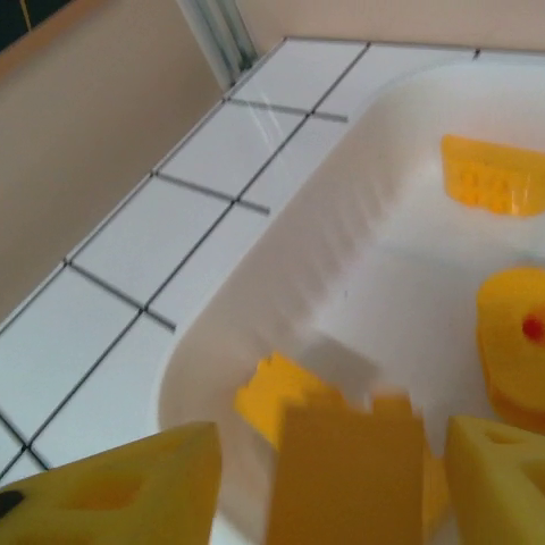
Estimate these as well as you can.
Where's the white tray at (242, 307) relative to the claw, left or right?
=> From what I can see, left.
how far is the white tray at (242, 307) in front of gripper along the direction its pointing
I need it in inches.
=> About 4.3 inches, forward only.
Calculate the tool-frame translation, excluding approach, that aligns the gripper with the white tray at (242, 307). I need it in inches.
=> Go 1.5 inches left and 1.3 inches down.
